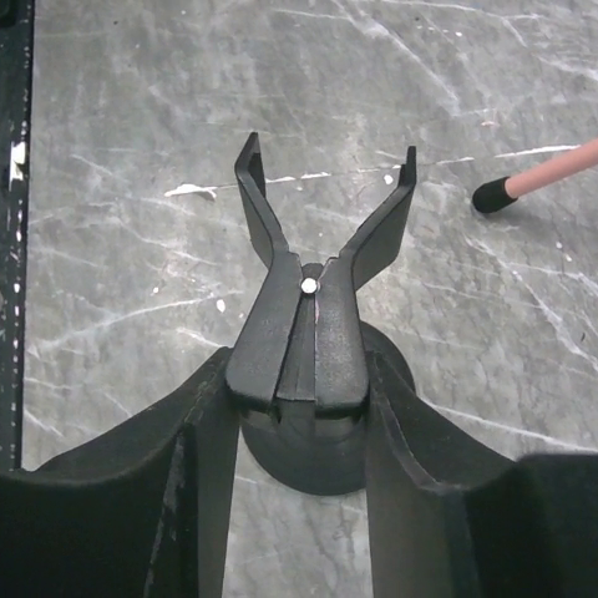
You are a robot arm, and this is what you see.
the round-based stand at (318, 470) distance from lens = 12.7 inches
